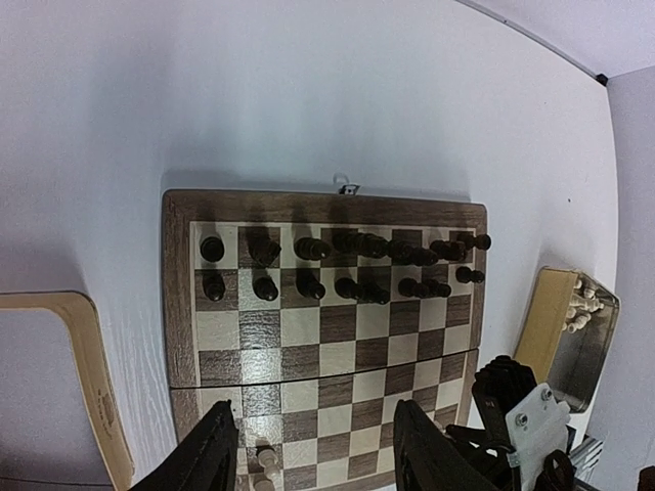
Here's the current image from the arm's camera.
- In this picture, how far from the camera is the spot at (84, 18)? (Unit: mm)
- 212 mm
- In this picture, how far from the camera is the spot at (114, 453)? (Unit: mm)
- 196 mm
- In this picture, how far from the camera is the spot at (580, 264)? (Unit: mm)
- 421 mm
